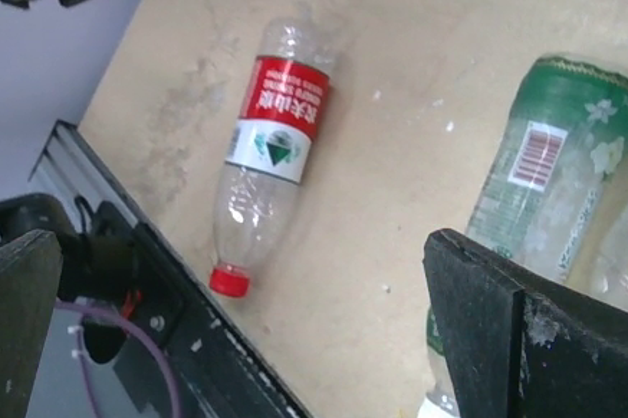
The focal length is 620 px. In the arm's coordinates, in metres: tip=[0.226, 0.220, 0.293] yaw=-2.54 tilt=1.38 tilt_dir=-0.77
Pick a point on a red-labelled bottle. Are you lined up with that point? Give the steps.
Red-labelled bottle: at (288, 86)
Spot straight below the gripper: (613, 344)
Offset right in the picture ~ -0.169 m
Offset up in the picture ~ 0.206 m
Picture right, in the arm's axes = (cos(yaw), sin(yaw)) = (cos(-2.54), sin(-2.54)) = (-0.824, -0.566)
Picture up, in the arm's axes = (-sin(yaw), cos(yaw)) = (0.566, -0.824)
Move = offset right * picture right + offset up * picture up = -0.169 * (-0.824, -0.566) + 0.206 * (0.566, -0.824) = (0.256, -0.074) m
Goal = tip + move = (0.226, 0.220) + (0.256, -0.074) = (0.482, 0.146) m
Distance to move = sqrt(0.256**2 + (-0.074)**2) = 0.266 m
Lined up (within 0.02 m)? 0.266 >= 0.02, so no
